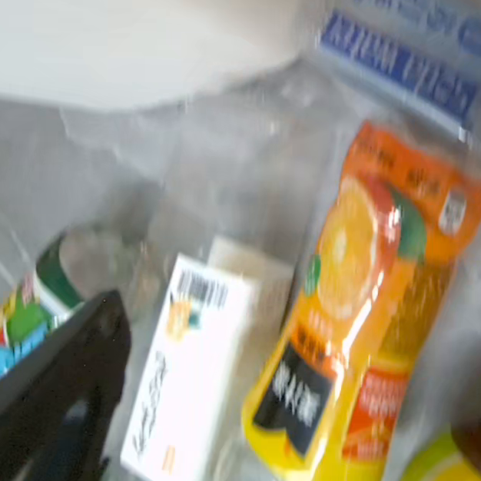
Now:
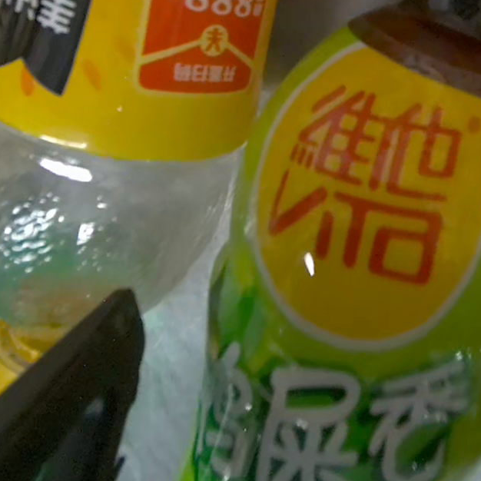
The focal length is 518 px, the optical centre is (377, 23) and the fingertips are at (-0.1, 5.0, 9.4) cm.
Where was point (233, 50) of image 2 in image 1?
[384, 432]
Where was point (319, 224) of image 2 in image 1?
out of view
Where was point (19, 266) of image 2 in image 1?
out of view
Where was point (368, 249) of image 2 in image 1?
out of view
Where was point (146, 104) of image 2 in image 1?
[343, 468]
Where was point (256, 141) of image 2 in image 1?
out of view
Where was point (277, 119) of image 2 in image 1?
out of view
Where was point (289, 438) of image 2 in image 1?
out of view
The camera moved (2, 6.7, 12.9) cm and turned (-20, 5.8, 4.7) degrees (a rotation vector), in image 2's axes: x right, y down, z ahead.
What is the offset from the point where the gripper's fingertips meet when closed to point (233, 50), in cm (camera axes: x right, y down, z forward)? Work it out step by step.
Same point in image 1: (384, 432)
Lens distortion: small, but non-square pixels can throw off triangulation
Depth by eye ≈ 11.0 cm
Right of the camera = (x − centre x) × depth ÷ focal length = (233 − 377) × 11.0 ÷ 518 = -3.1 cm
Down from the camera = (y − centre y) × depth ÷ focal length = (50 − 23) × 11.0 ÷ 518 = 0.6 cm
Offset = (right, down, depth) − fingertips = (-3.1, 0.6, 11.0) − (-0.1, 5.0, 9.4) = (-3.0, -4.4, 1.6) cm
Between the fingers? no
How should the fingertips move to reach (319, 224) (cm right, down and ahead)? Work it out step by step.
Same point in image 1: out of view, so can't triangulate
Depth by eye ≈ 8.0 cm
Right of the camera ≈ -0.9 cm
Down from the camera ≈ 2.9 cm
Offset = (right, down, depth) − fingertips = (-0.9, 2.9, 8.0) − (-0.1, 5.0, 9.4) = (-0.8, -2.1, -1.4) cm
Between the fingers? no
